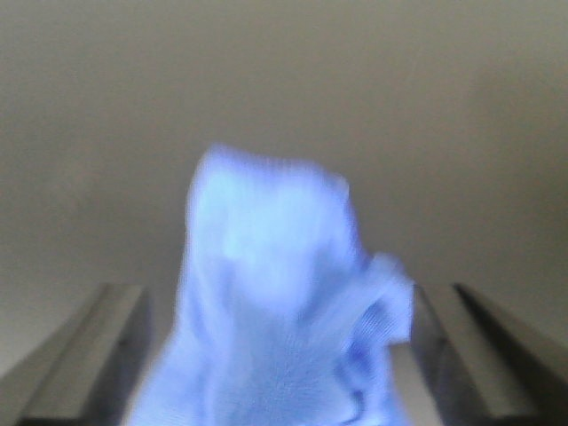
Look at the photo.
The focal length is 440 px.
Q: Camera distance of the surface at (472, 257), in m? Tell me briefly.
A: The surface at (472, 257) sits 0.268 m from the camera.
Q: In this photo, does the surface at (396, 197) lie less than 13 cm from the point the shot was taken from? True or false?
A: False.
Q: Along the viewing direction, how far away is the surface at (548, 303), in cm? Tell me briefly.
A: The depth of the surface at (548, 303) is 26.2 cm.
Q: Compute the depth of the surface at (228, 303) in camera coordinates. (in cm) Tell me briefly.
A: The surface at (228, 303) has a depth from the camera of 22.9 cm.
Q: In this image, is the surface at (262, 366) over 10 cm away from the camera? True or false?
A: True.
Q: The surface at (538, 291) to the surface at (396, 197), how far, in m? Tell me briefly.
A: As the crow flies, the surface at (538, 291) to the surface at (396, 197) is 0.099 m.
